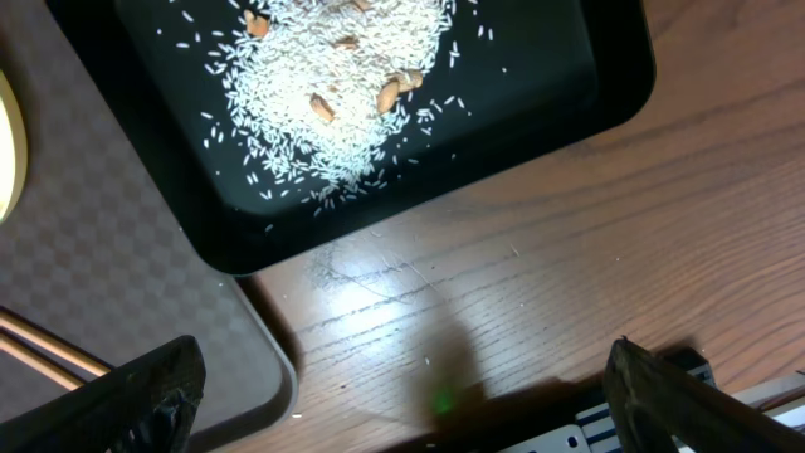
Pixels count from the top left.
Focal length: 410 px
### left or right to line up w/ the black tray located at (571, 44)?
Right

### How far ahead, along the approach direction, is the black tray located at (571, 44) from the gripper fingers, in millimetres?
Approximately 196 mm

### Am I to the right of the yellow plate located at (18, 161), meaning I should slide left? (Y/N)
Y

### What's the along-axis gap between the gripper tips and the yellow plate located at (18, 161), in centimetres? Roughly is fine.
Approximately 17 cm

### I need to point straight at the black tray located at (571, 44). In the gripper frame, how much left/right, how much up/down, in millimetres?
103 mm to the right, then 68 mm up

